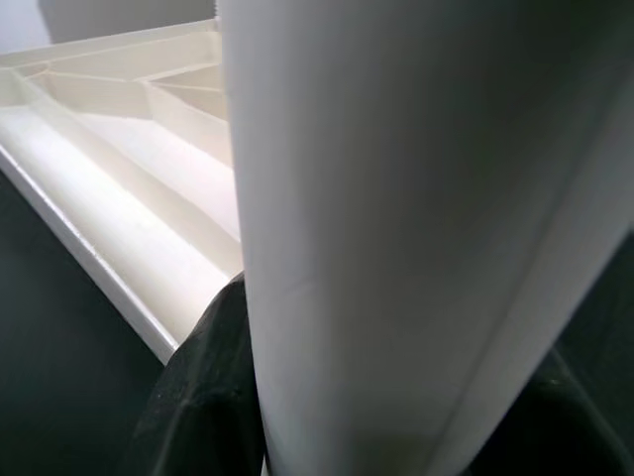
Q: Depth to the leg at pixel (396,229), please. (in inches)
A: 2.1 inches.
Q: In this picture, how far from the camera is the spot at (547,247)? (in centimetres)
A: 5.5 centimetres.
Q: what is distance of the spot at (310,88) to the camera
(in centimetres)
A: 4.9 centimetres.
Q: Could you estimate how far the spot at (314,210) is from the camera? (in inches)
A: 2.2 inches.
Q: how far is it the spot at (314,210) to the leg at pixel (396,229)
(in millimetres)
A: 11 millimetres.
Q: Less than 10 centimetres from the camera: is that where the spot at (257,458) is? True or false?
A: True.
